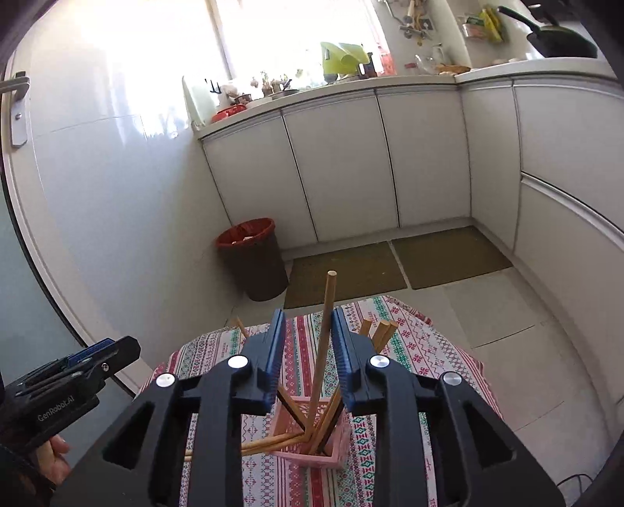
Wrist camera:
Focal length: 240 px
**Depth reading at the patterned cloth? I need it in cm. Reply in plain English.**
Its depth is about 33.6 cm.

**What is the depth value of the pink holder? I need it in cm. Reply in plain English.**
It's about 22.4 cm away.

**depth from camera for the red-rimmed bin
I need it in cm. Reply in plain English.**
Maybe 88.4 cm.

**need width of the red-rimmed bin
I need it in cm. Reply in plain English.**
Maybe 22.6 cm.

